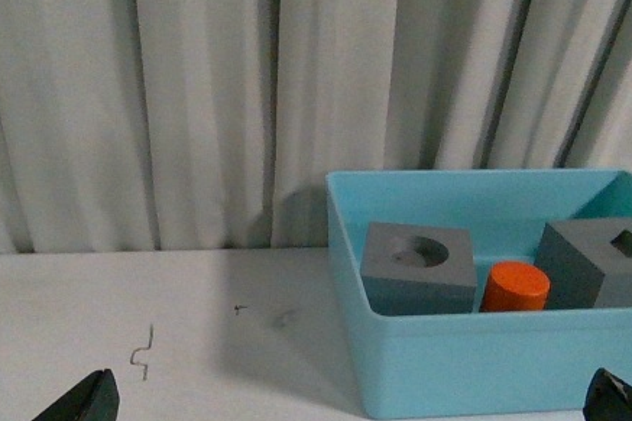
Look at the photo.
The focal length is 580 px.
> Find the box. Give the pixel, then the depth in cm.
x=519, y=355, 38.9 centimetres
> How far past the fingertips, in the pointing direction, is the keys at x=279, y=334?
No keys in view, so I can't say.
